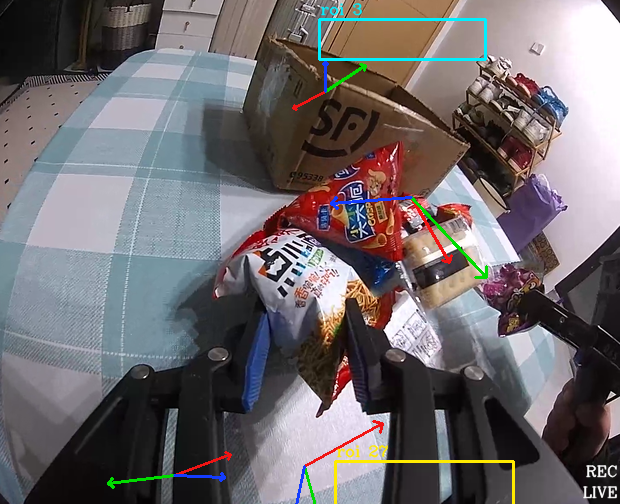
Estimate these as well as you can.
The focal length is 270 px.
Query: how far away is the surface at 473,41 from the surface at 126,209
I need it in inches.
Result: 113.0
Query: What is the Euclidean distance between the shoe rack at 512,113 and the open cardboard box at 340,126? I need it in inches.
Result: 69.1
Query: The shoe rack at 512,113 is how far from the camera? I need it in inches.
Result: 44.7
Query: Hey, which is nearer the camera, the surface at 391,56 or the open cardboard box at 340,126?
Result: open cardboard box at 340,126
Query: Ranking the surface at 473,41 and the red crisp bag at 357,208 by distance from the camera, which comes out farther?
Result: surface at 473,41
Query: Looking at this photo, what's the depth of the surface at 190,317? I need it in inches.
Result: 5.6
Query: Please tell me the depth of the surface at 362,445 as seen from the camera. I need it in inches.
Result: 5.2
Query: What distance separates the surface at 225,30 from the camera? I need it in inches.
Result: 43.4
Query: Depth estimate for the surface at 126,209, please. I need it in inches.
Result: 6.3
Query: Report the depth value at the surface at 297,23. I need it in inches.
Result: 45.3
